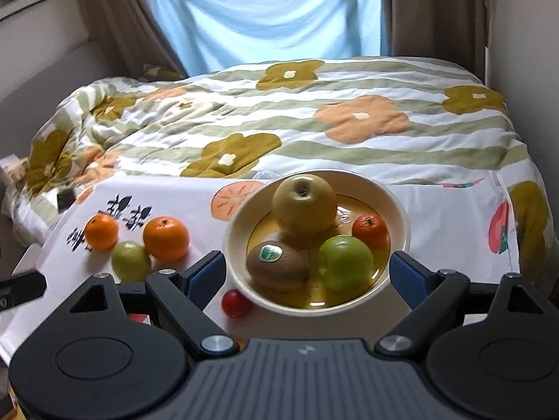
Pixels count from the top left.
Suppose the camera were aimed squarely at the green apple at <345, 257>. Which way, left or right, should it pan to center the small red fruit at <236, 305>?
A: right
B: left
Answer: B
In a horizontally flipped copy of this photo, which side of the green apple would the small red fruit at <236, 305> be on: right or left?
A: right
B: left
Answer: A
